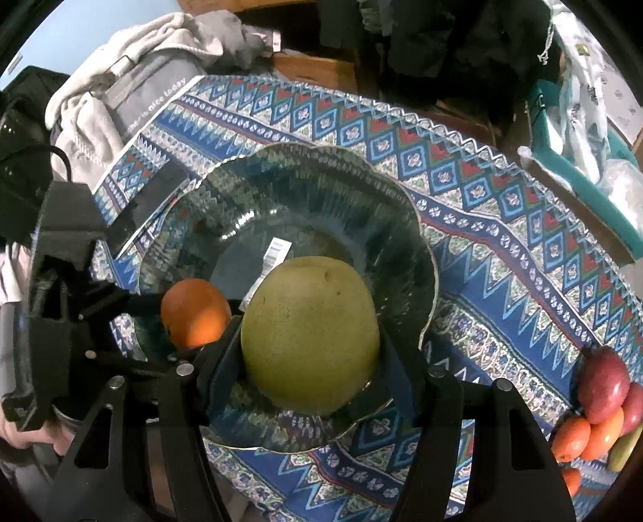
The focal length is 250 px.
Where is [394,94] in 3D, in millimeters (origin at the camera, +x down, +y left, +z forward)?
(-479, -240, 571)

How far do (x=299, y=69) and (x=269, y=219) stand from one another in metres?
0.70

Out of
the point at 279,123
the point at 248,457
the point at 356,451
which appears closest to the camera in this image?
the point at 356,451

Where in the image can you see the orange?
[195, 311]

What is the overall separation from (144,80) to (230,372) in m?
0.54

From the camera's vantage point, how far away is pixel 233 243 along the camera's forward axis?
23.4 centimetres

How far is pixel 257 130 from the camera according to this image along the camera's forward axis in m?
0.28

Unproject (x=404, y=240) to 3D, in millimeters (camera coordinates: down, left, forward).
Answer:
(-12, -61, 153)

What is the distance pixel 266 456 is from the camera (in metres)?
0.15

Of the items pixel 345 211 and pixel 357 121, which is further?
pixel 357 121

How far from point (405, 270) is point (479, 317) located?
69 millimetres

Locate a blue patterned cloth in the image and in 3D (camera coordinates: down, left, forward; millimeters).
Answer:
(502,209), at (-41, -156, 154)

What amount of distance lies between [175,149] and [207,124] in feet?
0.21

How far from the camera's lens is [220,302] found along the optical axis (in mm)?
174

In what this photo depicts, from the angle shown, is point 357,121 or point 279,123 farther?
point 279,123

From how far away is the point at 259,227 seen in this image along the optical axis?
233 mm

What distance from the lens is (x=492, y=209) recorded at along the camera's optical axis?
16.1 centimetres

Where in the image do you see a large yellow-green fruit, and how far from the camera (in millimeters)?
[310, 333], 83 millimeters

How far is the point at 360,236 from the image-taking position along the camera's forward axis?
19.0 centimetres

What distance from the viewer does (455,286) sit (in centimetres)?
15.4
